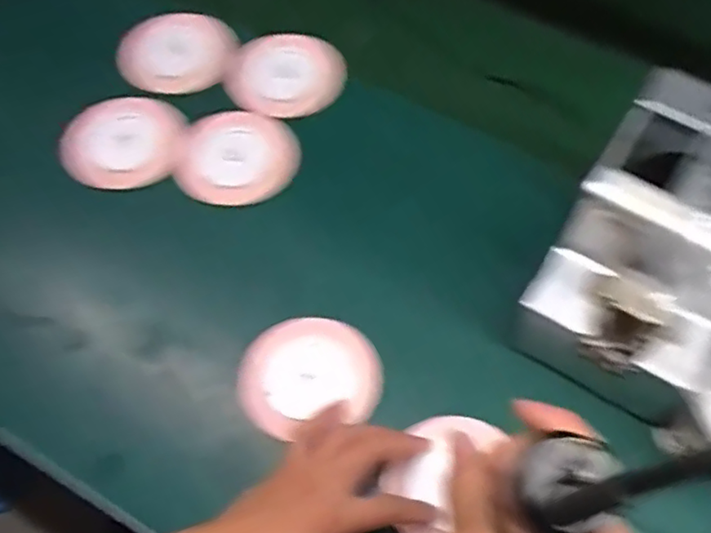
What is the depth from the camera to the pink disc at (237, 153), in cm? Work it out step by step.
Edge pixels: (177, 161), (301, 160)
Physical size across the line of sight ~ 11.4 cm
Size in the image = sqrt((301 - 177)**2 + (161 - 160)**2) = 124 px
Focal length ~ 640 px
Distance = focal length * physical size / size in the image = 640 * 11.4 / 124 = 58.8 cm
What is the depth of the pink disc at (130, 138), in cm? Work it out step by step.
Edge pixels: (59, 143), (180, 143)
Physical size across the line of sight ~ 11.3 cm
Size in the image = 180 - 59 = 121 px
Distance = focal length * physical size / size in the image = 640 * 11.3 / 121 = 59.8 cm
